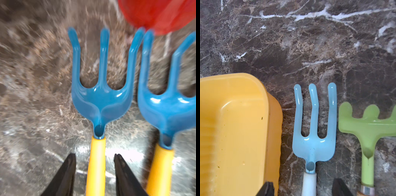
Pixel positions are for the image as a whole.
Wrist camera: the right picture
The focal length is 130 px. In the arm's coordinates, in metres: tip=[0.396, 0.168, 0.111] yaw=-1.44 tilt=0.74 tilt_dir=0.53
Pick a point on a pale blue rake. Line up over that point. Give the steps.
Pale blue rake: at (313, 139)
Where the gripper would land: (322, 167)
Gap right in the picture ≈ -0.010 m
Gap up in the picture ≈ 0.036 m
Picture right, in the arm's axes = (cos(yaw), sin(yaw)) = (cos(-1.44), sin(-1.44)) = (0.130, -0.991)
Picture up, in the arm's axes = (-sin(yaw), cos(yaw)) = (0.991, 0.130)
Move = gap right × picture right + gap up × picture up = -0.010 × (0.130, -0.991) + 0.036 × (0.991, 0.130) = (0.034, 0.015) m
New position = tip + move = (0.396, 0.168) + (0.034, 0.015) = (0.430, 0.183) m
Length of the move = √(0.034² + 0.015²) = 0.037 m
Lined up before moving (within 0.02 m)? 0.037 ≥ 0.02, so no
